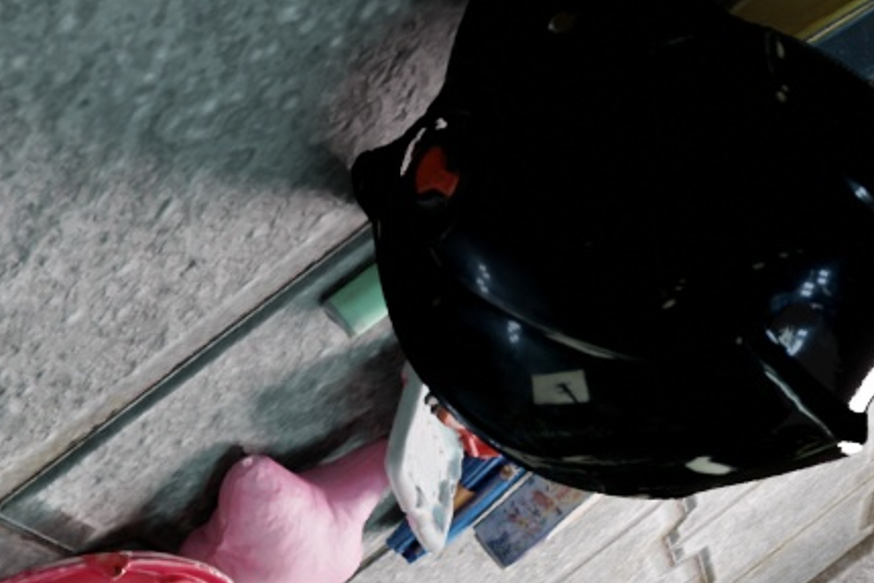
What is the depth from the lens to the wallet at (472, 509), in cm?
137.7
